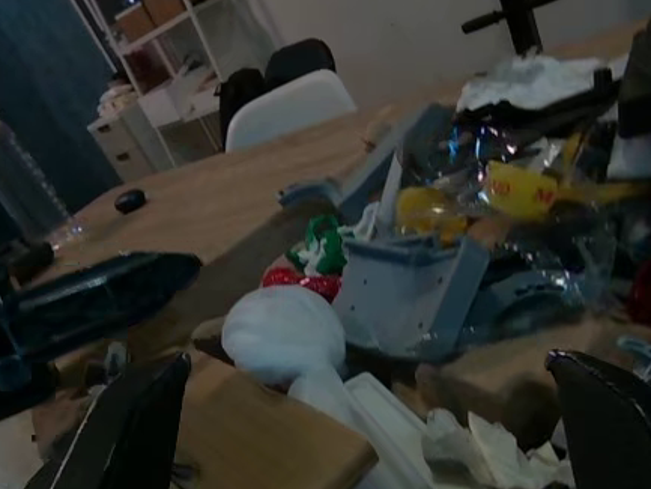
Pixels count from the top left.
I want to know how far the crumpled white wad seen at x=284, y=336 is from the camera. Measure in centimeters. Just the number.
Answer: 20.4
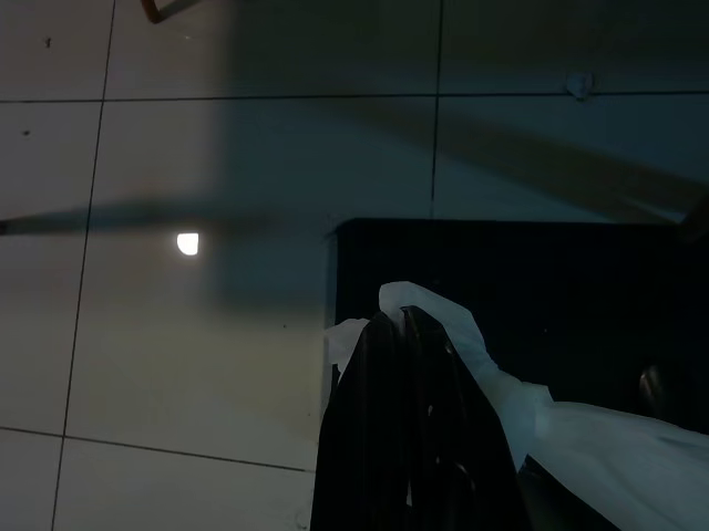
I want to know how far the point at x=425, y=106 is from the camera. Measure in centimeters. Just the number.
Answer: 68.5
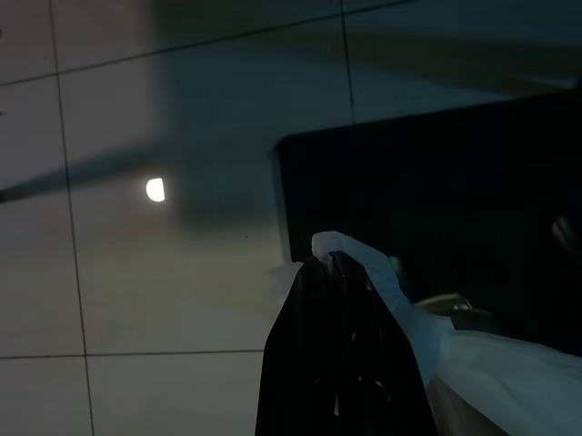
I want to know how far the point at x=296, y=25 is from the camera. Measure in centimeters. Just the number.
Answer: 64.8
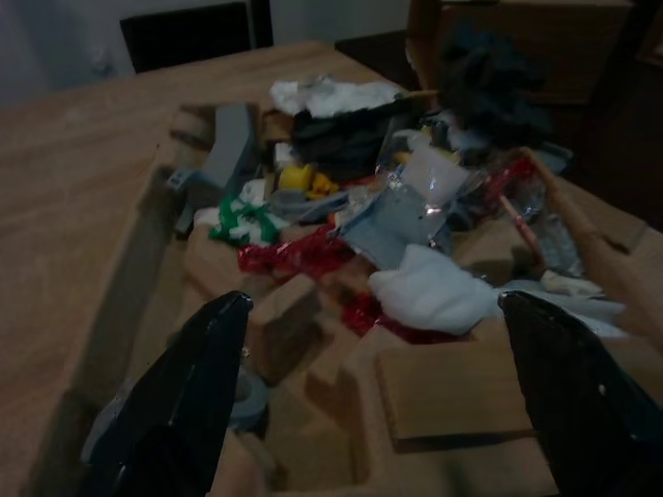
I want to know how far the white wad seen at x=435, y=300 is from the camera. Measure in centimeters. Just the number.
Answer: 21.4
